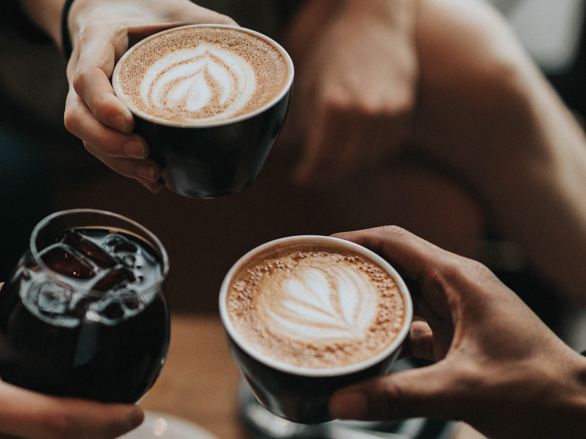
<question>What's the actual width across the black coffee cup at (300, 379)? Report lengths in cm.</question>
<answer>I'd estimate 8.6 cm.</answer>
<question>Can the hand, opened 10 cm, get around the black cup with latte art at (311, 320)? True or false?</question>
<answer>true</answer>
<question>how far is the black cup with latte art at (311, 320) from the black coffee cup at (300, 379) in real life
Report lengths in cm.</question>
<answer>roughly 4.0 cm</answer>
